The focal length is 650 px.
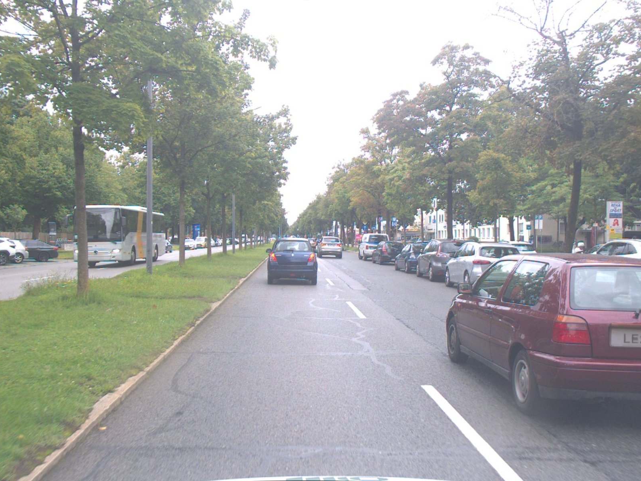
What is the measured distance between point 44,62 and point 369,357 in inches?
290

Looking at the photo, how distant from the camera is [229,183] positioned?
120 feet

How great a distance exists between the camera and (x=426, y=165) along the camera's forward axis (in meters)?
34.3

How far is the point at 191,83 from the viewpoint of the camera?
1431 cm

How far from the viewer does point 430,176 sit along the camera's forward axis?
3493cm

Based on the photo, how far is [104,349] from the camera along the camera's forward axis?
7546 mm

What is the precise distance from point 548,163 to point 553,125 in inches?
44.2

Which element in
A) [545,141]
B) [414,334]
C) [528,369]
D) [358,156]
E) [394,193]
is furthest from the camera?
[358,156]

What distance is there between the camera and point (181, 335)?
30.9 feet

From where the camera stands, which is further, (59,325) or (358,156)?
(358,156)

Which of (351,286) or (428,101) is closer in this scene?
(351,286)

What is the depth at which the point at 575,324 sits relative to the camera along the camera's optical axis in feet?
16.7

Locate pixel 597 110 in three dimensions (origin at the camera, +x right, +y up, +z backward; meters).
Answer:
(8.36, 3.73, -19.73)

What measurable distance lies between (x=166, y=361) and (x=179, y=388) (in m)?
1.30

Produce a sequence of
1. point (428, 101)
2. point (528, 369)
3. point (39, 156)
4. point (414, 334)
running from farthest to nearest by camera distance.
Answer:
point (39, 156) > point (428, 101) > point (414, 334) > point (528, 369)

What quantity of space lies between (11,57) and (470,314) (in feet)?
23.6

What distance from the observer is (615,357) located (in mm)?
4687

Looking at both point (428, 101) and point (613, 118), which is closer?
point (613, 118)

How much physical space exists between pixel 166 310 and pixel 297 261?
9586 millimetres

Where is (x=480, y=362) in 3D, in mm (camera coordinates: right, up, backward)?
(1811, -1307, -7364)

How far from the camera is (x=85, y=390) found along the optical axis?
588 centimetres

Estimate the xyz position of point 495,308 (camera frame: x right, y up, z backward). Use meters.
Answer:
(1.87, -0.69, -6.96)

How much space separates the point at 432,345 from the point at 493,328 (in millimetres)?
2929
